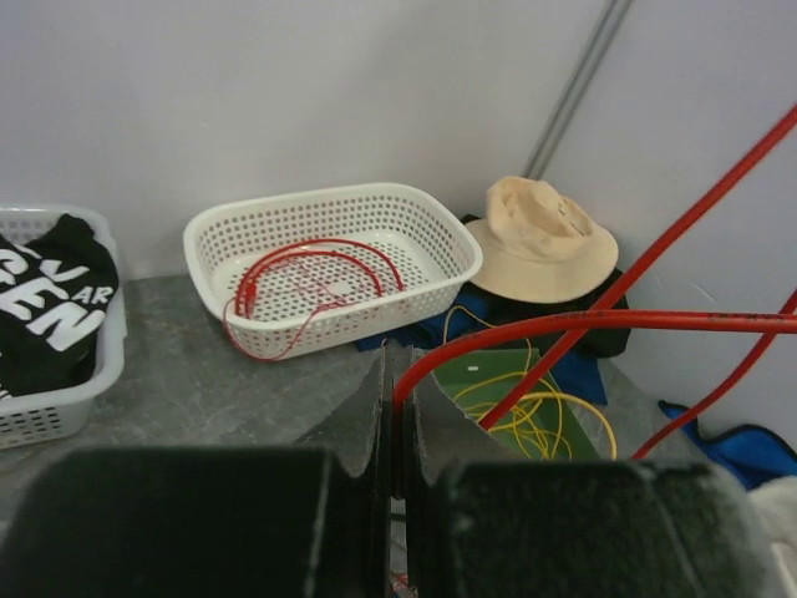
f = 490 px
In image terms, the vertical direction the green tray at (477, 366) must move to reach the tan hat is up.
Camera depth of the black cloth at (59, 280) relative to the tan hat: closer.
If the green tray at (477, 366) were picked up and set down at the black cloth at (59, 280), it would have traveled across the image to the left.
